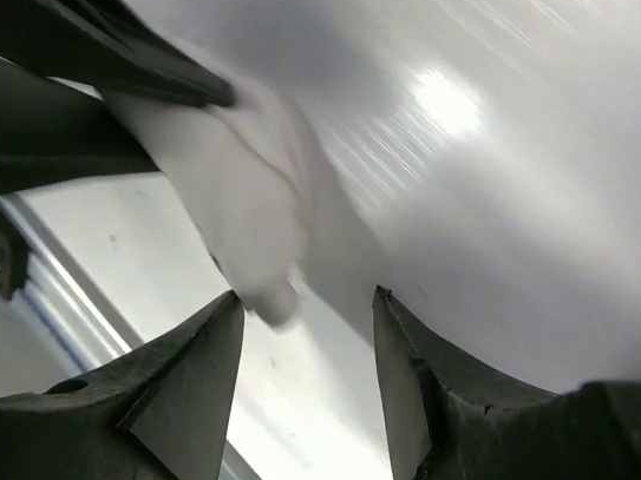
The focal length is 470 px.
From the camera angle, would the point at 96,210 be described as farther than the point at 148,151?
Yes

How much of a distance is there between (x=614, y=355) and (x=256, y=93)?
12.2 cm

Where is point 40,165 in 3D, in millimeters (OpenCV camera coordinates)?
(-66, -18, 109)

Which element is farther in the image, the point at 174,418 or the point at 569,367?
the point at 569,367

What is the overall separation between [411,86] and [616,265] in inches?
2.58

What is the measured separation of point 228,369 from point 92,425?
2.85 inches

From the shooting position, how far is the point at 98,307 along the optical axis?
0.882 feet

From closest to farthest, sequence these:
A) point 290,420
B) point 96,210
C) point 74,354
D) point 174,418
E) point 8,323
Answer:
1. point 174,418
2. point 290,420
3. point 96,210
4. point 74,354
5. point 8,323

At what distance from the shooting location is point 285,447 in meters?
0.21

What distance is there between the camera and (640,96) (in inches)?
3.64

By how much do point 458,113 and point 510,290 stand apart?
49 millimetres

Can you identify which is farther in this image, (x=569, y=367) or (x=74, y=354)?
(x=74, y=354)

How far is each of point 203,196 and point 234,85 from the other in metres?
0.04

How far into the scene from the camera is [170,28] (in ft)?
0.52

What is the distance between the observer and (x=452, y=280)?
0.13 m

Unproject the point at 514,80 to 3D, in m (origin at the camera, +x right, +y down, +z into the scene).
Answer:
(0.044, -0.036, 0.105)

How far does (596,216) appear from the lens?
0.10 m

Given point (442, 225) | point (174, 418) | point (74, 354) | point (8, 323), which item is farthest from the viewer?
point (8, 323)

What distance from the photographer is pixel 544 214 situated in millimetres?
112

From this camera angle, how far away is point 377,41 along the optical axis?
0.391ft

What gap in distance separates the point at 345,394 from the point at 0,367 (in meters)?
0.40

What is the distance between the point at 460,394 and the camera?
0.222 feet

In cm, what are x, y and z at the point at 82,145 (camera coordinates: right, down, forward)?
(-6.0, -2.4, 11.7)
